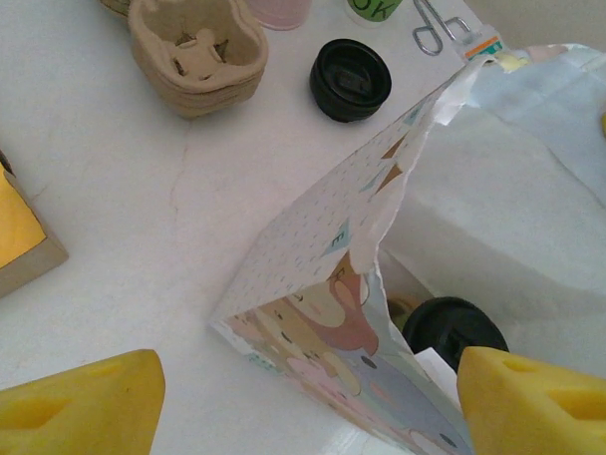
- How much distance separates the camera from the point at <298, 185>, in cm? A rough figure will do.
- ~41 cm.
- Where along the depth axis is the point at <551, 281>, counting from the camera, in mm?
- ~254 mm.
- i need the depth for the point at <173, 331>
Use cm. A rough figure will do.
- ~33 cm.
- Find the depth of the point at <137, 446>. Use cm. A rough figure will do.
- ~8 cm.
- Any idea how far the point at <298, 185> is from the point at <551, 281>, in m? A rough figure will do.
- ~0.24 m.
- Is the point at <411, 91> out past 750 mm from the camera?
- No.
